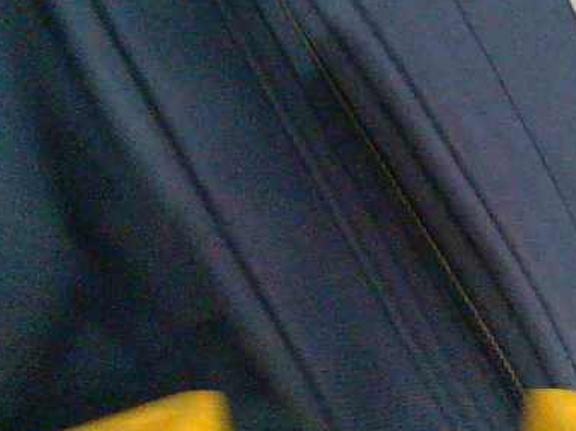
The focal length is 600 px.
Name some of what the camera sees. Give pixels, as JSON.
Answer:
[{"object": "student bag", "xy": [185, 65]}]

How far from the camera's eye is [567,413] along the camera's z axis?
0.076m

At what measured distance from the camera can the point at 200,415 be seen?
8.6cm

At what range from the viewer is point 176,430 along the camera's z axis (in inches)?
3.18

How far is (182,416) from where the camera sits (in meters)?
0.085

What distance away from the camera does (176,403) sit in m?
0.090
